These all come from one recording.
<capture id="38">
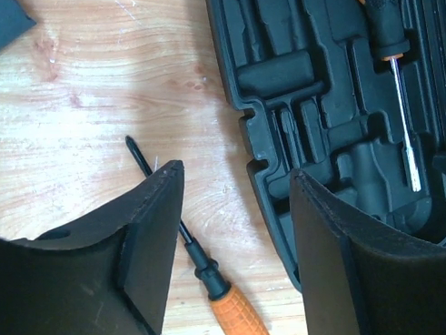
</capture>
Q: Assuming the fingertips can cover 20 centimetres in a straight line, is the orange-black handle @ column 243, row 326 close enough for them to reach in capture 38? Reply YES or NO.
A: YES.
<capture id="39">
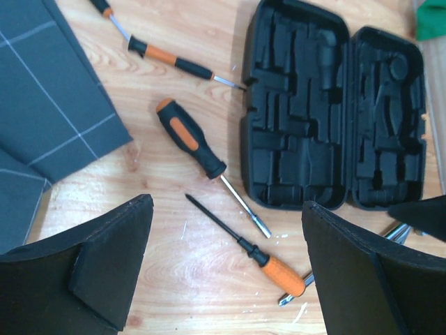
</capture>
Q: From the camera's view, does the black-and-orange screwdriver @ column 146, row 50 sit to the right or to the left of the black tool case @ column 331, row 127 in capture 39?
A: left
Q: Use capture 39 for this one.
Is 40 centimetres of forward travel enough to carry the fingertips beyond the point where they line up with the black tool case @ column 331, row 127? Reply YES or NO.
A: YES.
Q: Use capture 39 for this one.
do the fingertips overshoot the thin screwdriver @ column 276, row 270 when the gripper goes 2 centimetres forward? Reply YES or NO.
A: NO.
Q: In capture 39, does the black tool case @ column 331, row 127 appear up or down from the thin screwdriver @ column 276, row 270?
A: up
